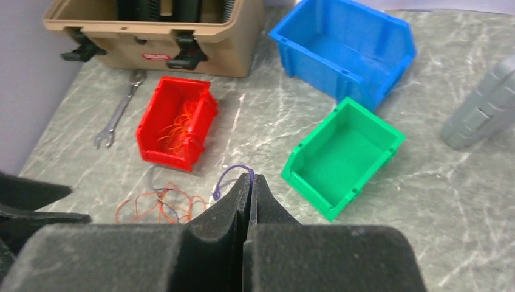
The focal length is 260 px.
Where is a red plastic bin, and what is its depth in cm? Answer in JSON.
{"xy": [181, 112], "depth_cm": 61.3}
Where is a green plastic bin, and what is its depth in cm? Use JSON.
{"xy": [353, 143], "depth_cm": 50.9}
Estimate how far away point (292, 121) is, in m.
0.556
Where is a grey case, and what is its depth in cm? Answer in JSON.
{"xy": [483, 115], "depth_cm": 37.0}
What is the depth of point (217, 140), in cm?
57.2
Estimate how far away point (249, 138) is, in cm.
55.9
